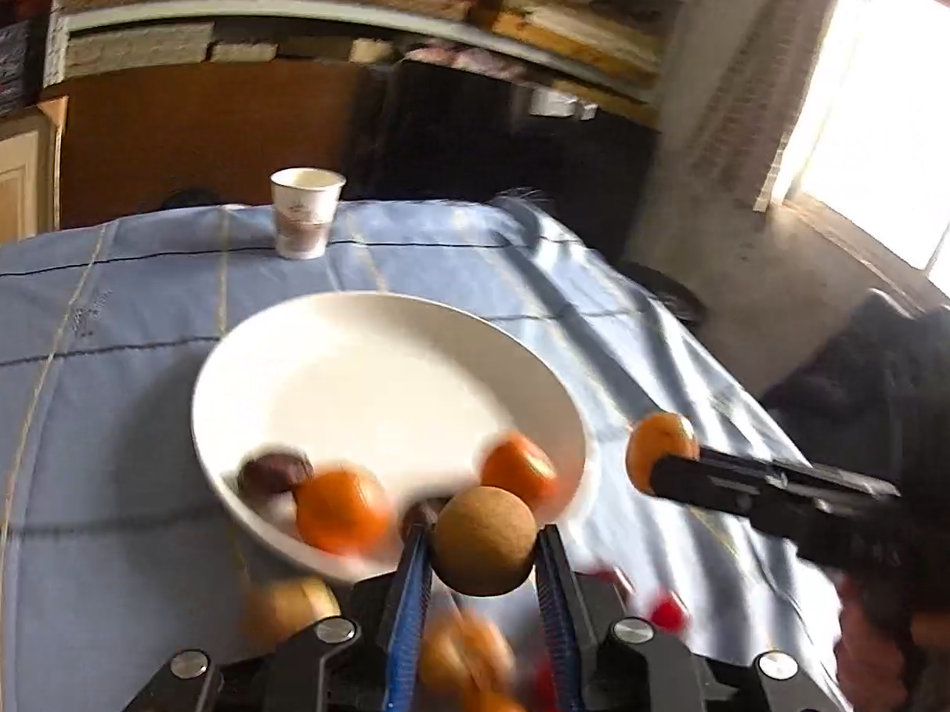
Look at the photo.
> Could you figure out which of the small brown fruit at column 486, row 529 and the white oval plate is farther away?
white oval plate
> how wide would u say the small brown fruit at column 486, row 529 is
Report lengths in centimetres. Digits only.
2.5
